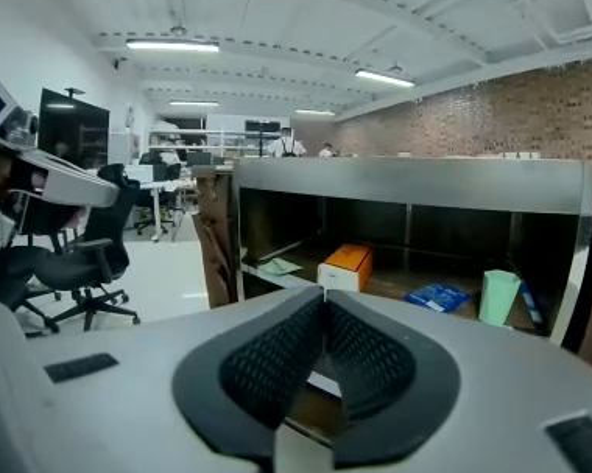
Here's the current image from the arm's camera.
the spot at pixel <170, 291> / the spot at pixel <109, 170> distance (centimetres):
104
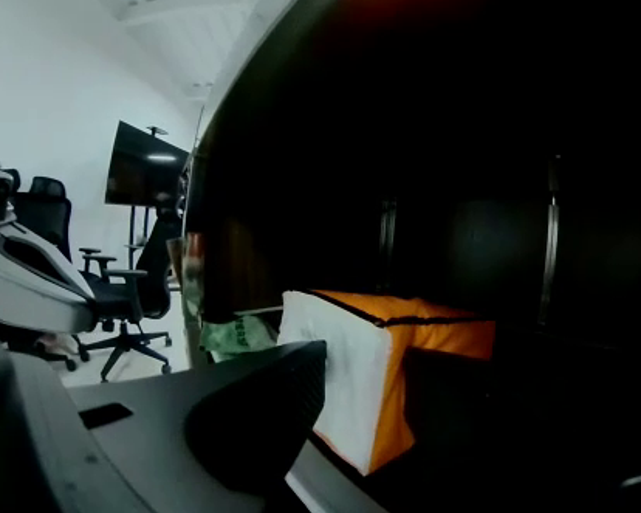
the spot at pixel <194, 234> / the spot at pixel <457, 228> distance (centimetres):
47
